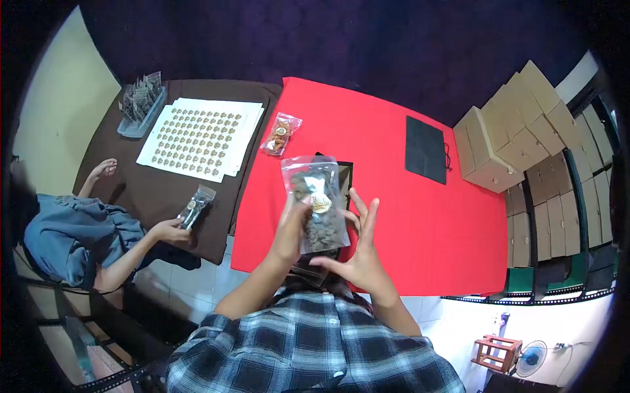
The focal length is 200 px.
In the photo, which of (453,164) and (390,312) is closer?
(390,312)

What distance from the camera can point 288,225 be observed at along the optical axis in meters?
0.287

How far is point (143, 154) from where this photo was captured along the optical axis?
63.8 centimetres

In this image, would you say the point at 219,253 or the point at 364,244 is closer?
the point at 364,244

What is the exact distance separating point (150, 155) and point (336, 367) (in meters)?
0.986

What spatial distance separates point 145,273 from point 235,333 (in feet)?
5.732

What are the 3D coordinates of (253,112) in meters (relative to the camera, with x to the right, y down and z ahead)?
(-0.275, -0.370, 0.766)

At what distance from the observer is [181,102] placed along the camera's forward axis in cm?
74.2

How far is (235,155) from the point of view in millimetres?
706

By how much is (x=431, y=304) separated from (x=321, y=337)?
1.643 meters

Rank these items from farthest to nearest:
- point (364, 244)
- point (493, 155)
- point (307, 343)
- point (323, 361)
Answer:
point (493, 155)
point (364, 244)
point (307, 343)
point (323, 361)

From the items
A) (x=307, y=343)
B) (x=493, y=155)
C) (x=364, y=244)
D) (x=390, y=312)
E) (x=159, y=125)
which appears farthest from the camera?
(x=159, y=125)

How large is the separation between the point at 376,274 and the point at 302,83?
2.688 feet

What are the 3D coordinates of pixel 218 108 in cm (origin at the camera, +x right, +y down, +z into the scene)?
(-44.6, -40.8, 75.5)

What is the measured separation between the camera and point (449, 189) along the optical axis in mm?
703

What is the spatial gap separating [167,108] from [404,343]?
47.92 inches

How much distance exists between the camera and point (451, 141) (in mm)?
804

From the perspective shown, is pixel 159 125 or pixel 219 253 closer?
pixel 219 253

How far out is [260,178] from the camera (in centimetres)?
63.8

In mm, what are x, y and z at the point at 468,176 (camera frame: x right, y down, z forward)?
(672, -104, 715)

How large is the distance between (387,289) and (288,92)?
0.792 meters

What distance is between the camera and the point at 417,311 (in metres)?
1.328

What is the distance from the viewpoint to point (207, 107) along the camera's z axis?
2.472 ft
